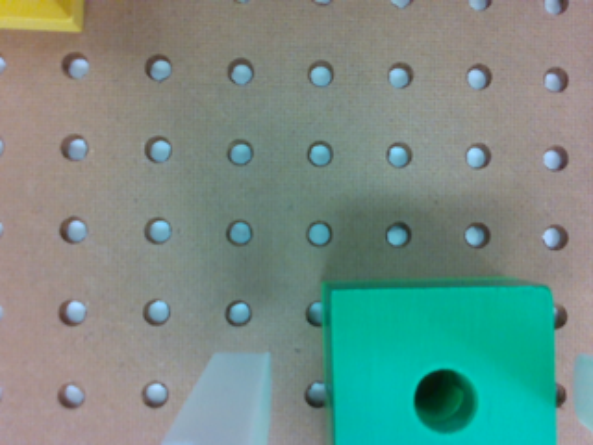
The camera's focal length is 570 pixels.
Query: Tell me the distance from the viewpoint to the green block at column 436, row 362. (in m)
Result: 0.151 m
